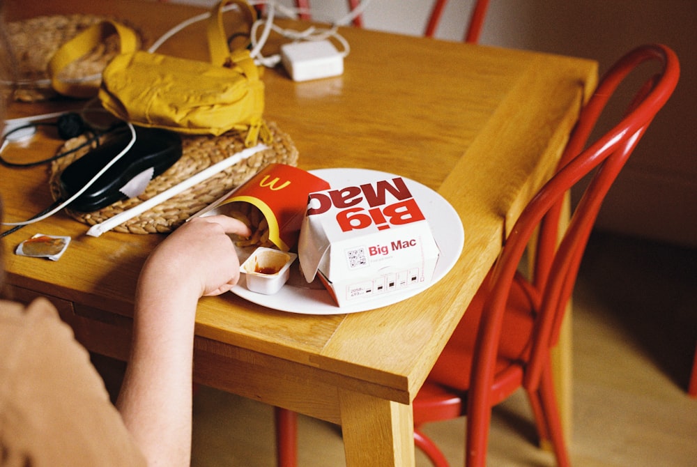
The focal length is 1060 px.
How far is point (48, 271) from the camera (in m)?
1.294
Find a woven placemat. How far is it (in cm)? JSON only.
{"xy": [181, 172], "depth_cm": 144.2}
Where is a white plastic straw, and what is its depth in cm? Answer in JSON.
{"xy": [173, 190], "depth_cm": 139.5}
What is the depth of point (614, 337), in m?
2.281
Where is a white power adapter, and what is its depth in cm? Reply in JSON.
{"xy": [311, 60], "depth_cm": 174.4}
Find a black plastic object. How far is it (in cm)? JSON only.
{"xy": [121, 170], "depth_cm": 137.5}
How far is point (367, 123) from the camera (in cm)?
159.9
